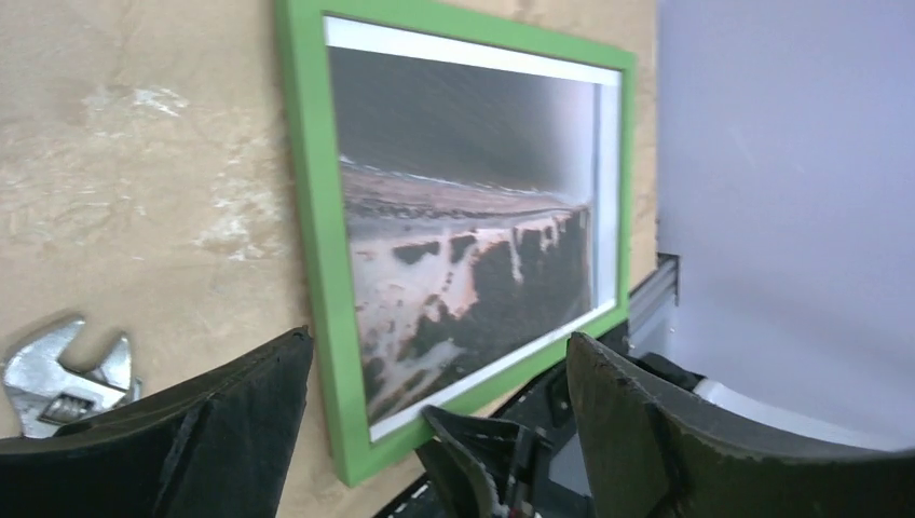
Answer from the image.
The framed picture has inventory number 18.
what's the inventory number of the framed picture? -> The framed picture's inventory number is 18.
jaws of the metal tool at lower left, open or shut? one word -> Open
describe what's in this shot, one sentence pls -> A green-framed landscape picture lies on a worn tan surface with a silver adjustable wrench at lower left, dark gripper fingers in the foreground and a pale lavender surface on the right.
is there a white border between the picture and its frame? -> Yes, a white border runs around the picture inside the frame.
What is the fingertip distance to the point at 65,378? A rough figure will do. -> ~8 in
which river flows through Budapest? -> The Danube
